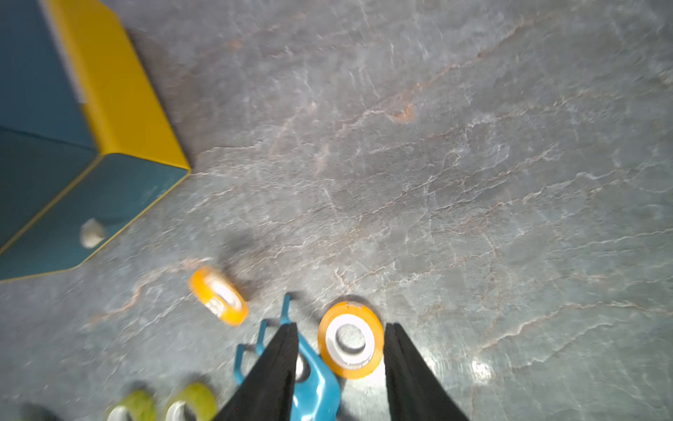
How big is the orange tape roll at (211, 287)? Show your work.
Real size ≈ 5.4 cm
Edge pixels: (196, 271), (244, 319)
Size in the image = √((244 − 196)² + (319 − 271)²) = 68 px
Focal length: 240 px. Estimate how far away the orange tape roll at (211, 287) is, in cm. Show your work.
Depth = focal length × real size ÷ size in the image = 240 × 5.4 ÷ 68 = 19.1 cm
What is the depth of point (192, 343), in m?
0.230
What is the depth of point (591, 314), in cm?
16.2
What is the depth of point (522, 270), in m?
0.172
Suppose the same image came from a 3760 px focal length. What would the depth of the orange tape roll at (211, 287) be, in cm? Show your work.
Depth = focal length × real size ÷ size in the image = 3760 × 5.4 ÷ 68 = 298.6 cm
